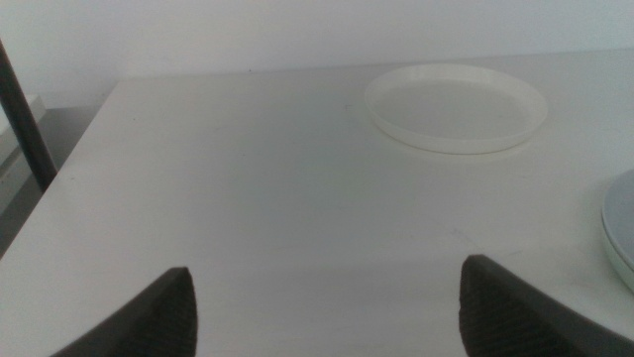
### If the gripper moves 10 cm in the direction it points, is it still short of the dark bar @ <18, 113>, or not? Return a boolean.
True

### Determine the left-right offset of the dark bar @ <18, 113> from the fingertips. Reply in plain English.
Roughly 25.6 cm to the left.

